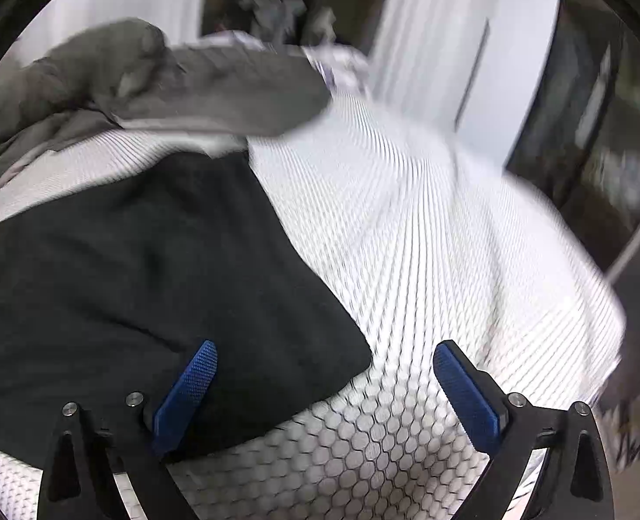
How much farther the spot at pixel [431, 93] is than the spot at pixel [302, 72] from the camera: 27.6 inches.
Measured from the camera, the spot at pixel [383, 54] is 52.4 inches away.
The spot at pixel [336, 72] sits 40.8 inches from the camera.
